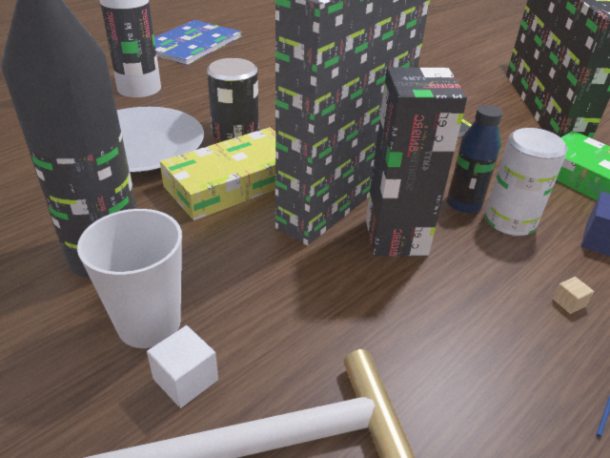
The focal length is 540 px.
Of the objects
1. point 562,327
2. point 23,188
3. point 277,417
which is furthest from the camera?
point 23,188

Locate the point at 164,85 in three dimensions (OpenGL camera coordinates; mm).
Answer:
(-256, 262, -979)

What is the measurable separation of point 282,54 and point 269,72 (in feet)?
1.75

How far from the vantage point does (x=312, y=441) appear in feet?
1.50

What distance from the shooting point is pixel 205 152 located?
72.9cm

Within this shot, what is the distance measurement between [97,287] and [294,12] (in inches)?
11.97

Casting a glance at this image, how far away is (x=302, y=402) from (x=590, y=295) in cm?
33.2

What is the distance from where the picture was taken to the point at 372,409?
0.46 m

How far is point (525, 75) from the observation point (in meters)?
0.98

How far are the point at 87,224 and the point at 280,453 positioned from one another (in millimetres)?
296

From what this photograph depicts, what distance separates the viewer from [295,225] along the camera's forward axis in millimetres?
645

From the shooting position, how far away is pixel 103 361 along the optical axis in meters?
0.51

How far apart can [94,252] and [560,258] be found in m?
0.53

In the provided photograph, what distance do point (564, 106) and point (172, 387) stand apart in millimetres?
708

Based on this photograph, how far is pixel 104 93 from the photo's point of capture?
0.49 m

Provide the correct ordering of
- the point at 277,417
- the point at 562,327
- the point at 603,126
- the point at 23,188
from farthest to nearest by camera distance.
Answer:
the point at 603,126 → the point at 23,188 → the point at 562,327 → the point at 277,417

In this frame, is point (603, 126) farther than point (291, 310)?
Yes

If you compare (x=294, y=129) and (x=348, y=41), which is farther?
(x=294, y=129)

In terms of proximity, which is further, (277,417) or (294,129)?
(294,129)

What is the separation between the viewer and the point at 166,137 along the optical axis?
828 millimetres

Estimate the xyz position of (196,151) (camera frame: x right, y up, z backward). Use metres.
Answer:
(-0.147, 0.106, -0.730)

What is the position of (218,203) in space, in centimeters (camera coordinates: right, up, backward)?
(-11.1, 3.2, -68.9)

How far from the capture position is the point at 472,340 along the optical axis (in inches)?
21.56
